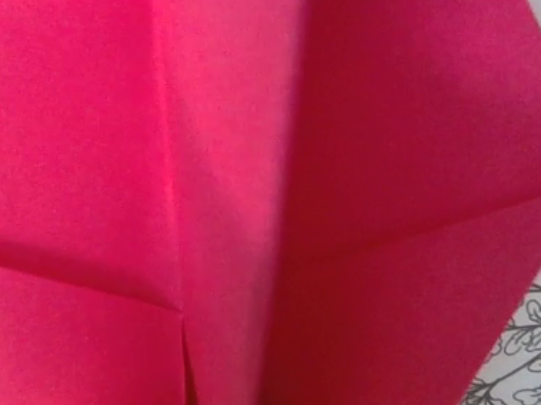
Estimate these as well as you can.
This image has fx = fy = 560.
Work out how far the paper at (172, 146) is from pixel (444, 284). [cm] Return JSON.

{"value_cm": 4.4}

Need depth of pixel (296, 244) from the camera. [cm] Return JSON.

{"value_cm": 8.0}

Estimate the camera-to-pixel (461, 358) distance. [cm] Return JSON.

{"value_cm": 8.6}

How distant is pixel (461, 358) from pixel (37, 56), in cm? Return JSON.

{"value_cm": 7.5}

